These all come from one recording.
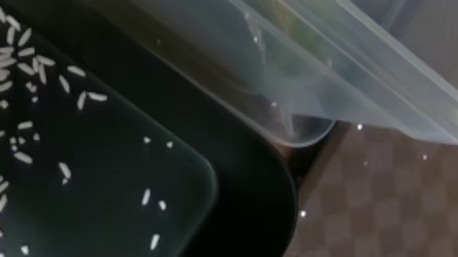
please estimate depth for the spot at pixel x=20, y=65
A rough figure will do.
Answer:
Roughly 176 mm
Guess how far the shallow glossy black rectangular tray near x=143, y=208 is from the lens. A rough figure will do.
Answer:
Roughly 199 mm
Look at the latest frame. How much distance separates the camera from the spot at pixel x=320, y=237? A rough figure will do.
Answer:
Roughly 233 mm
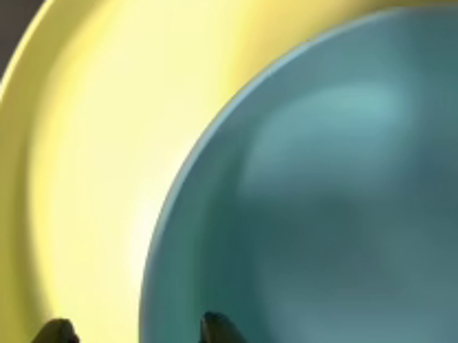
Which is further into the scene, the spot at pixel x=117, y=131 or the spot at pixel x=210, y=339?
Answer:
The spot at pixel x=117, y=131
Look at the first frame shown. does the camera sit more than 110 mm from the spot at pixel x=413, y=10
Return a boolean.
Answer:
True
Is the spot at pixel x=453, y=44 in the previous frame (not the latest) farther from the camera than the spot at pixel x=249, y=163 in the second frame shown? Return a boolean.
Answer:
True
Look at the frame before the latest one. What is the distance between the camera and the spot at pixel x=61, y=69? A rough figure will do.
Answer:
Roughly 183 mm
